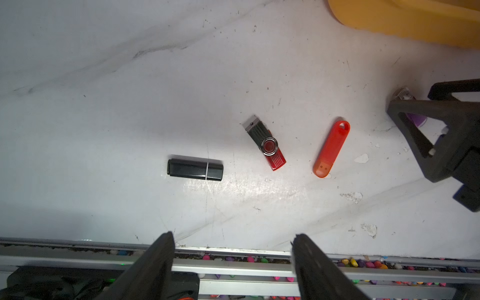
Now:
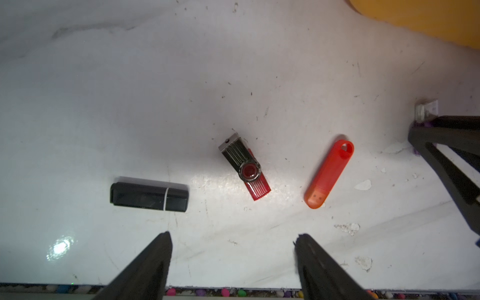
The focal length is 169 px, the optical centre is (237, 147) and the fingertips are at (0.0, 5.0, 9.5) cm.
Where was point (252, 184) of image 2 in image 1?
[271, 158]
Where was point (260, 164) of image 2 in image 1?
[277, 141]
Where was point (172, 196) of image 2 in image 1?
[212, 168]
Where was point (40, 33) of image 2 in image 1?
[126, 55]
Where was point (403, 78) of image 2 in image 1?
[385, 70]
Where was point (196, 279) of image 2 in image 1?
[228, 242]
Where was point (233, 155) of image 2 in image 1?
[256, 134]
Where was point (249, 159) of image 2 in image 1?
[268, 137]
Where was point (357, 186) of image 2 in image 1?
[356, 159]
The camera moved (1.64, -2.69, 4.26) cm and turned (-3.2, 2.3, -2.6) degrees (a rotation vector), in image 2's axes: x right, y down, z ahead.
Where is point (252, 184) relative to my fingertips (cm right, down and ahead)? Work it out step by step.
In image 1: (271, 158)
Lens distortion: small
With the camera's turn undone = (271, 158) rotated by (3.2, -2.3, 2.6) degrees = (264, 150)
Disparity in y = 150 - 184 = -34 px
Pixels from centre = 150 - 147 = 3 px
Depth = (focal length · move down - pixels from centre · move ahead) / disparity = (169 · (-2.69) - 3 · 4.26) / (-34) = (-454.61 - 12.78) / (-34) = -467.39 / (-34) = 13.7 cm
Right of the camera ≈ 1.2 cm
Down from the camera ≈ 2.8 cm
Offset = (right, down, depth) - fingertips = (1.2, 2.8, 13.7) - (0.0, 5.0, 9.5) = (1.2, -2.2, 4.2) cm
Would closing now pinch that exact spot? no
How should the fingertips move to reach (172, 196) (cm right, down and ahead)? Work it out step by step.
In image 1: (212, 168)
Lens distortion: small
With the camera's turn undone = (212, 168) rotated by (3.2, -2.3, 2.6) degrees = (204, 157)
Disparity in y = 157 - 196 = -39 px
Pixels from centre = 157 - 147 = 10 px
Depth = (focal length · move down - pixels from centre · move ahead) / disparity = (169 · (-2.69) - 10 · 4.26) / (-39) = (-454.61 - 42.6) / (-39) = -497.21 / (-39) = 12.7 cm
Right of the camera ≈ -4.9 cm
Down from the camera ≈ 3.4 cm
Offset = (right, down, depth) - fingertips = (-4.9, 3.4, 12.7) - (0.0, 5.0, 9.5) = (-4.9, -1.6, 3.2) cm
Would closing now pinch that exact spot? no
